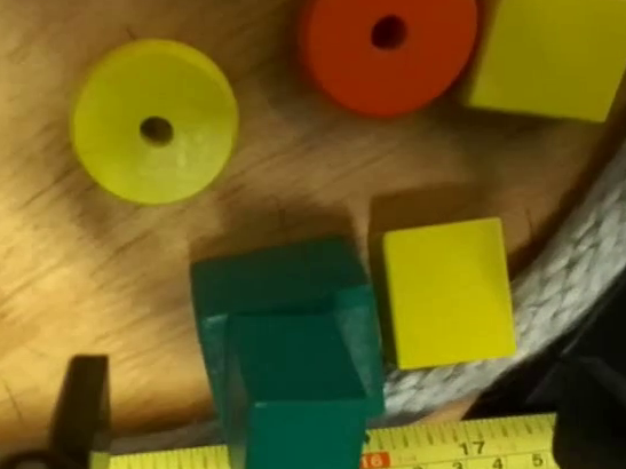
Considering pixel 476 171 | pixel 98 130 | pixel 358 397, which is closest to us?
pixel 358 397

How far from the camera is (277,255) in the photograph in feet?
0.674

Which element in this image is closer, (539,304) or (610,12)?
(610,12)

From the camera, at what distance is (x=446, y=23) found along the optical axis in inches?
7.24

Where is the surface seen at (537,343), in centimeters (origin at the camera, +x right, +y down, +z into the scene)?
(5.5, 2.8, 22.0)

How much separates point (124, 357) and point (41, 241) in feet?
0.130

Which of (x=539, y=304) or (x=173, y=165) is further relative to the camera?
(x=539, y=304)

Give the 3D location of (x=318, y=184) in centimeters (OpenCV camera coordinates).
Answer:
(0.1, -1.2, 20.6)

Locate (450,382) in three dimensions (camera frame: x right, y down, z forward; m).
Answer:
(0.034, 0.038, 0.222)

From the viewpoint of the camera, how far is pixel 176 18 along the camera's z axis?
182 mm

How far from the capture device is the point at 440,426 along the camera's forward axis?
0.220 metres

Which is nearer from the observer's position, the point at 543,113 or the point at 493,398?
the point at 543,113

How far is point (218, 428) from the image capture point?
224 millimetres

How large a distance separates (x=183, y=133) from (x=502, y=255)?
0.259 ft

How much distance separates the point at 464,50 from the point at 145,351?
10.7 centimetres

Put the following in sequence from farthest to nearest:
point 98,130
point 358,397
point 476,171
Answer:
point 476,171, point 98,130, point 358,397

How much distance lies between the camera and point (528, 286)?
0.217 m

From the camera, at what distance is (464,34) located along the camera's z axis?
186 millimetres

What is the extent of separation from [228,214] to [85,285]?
0.041m

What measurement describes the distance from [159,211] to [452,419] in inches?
3.90

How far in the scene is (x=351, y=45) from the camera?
0.182m

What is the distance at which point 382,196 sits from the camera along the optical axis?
0.211 m

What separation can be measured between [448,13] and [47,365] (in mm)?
130
